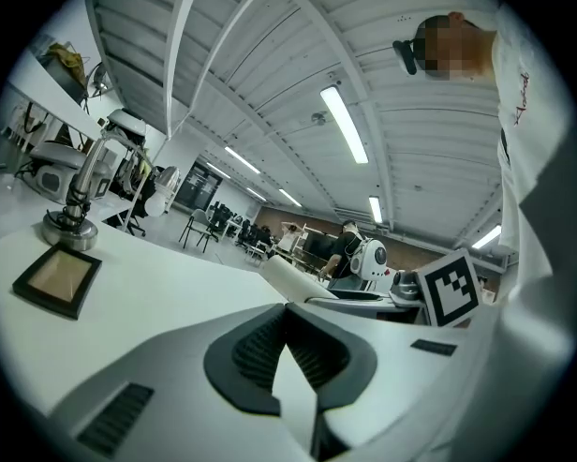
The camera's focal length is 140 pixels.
Which is more close to camera, the surface at (x=297, y=188) or the surface at (x=238, y=279)?
Answer: the surface at (x=238, y=279)
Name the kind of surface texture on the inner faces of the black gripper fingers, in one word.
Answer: Ridged
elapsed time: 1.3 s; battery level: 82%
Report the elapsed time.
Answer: The elapsed time is 1.3 s.
I'd like the distance from the camera to the spot at (x=301, y=280). Measure in metres.
Answer: roughly 0.17 meters
What distance is the surface at (x=377, y=202) from the camera at? Measure in metres.
Answer: roughly 2.66 meters
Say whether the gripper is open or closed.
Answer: Partly open
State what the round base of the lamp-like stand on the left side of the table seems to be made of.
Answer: Shiny metal
